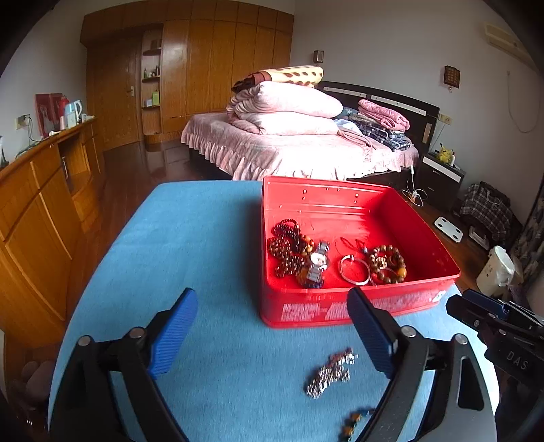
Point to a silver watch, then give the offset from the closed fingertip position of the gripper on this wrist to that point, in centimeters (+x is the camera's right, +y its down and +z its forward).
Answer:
[318,264], offset (5.9, 0.6, 12.9)

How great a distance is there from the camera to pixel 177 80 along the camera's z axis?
225.1 centimetres

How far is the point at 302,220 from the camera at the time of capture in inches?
14.00

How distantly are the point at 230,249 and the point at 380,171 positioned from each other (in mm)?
1535

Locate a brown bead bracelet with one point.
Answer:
(388, 264)

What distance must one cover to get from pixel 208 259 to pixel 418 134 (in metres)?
2.58

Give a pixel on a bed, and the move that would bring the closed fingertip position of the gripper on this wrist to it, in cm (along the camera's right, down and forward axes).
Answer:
(299, 150), offset (13.6, -43.3, 83.2)

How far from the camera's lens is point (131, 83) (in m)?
2.17

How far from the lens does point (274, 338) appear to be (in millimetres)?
191

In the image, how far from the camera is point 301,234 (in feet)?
0.98

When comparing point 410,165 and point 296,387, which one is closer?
point 296,387

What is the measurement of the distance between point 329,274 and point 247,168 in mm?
906

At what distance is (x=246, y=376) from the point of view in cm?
15.7

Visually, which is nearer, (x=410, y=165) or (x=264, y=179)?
(x=264, y=179)

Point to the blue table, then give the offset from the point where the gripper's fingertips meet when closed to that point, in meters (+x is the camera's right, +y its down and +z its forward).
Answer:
(190, 245), offset (-0.117, -0.015, 0.157)

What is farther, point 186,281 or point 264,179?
point 264,179

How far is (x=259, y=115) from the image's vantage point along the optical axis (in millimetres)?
1042

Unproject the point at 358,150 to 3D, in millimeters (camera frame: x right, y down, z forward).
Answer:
(555, -520, 1194)

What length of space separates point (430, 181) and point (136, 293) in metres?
2.31

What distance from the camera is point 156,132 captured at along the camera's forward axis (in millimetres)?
2697

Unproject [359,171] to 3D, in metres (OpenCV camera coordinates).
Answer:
(0.584, -0.403, 1.268)

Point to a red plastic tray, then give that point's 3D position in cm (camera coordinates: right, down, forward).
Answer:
(306,307), at (3.0, 6.7, 17.5)

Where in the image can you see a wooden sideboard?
[37, 204]
